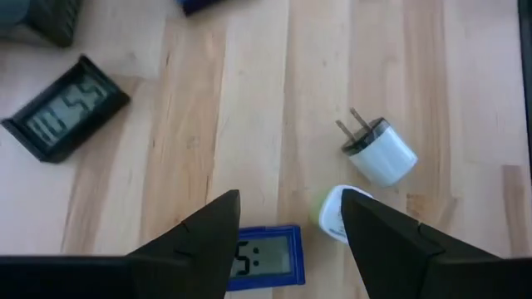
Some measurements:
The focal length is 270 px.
Question: If a text caption were centered exactly between the blue clock and the white plug, on which side of the caption would the white plug be: right or left?
Answer: right

Question: If a spotlight crossed the photo starting at the left edge, would it light the white plug before or after lighting the centre?
Answer: after

Question: Working up from the photo's lower edge, would the white plug be met later than the blue clock?
Answer: yes

